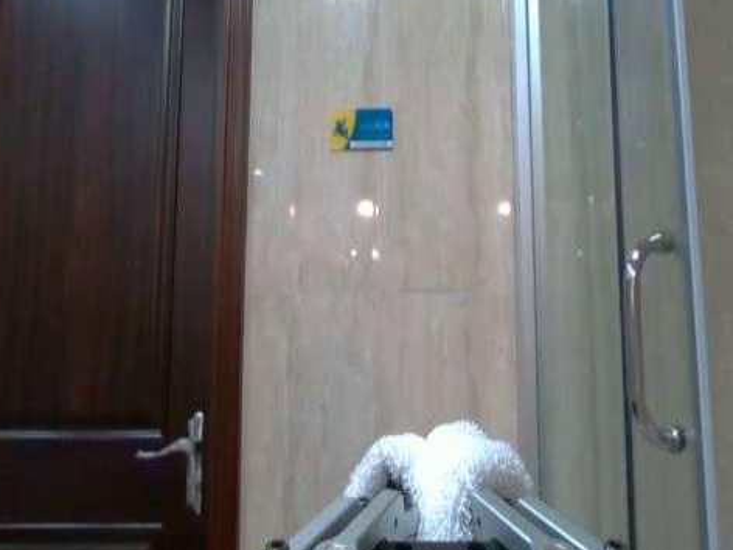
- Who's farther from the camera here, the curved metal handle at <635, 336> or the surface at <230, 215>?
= surface at <230, 215>
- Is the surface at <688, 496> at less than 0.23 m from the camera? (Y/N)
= N
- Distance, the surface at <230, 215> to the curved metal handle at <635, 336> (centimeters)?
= 74.5
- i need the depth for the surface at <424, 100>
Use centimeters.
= 101.4
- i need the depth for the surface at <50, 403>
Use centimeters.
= 109.4
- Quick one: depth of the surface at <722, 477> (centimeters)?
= 85.5
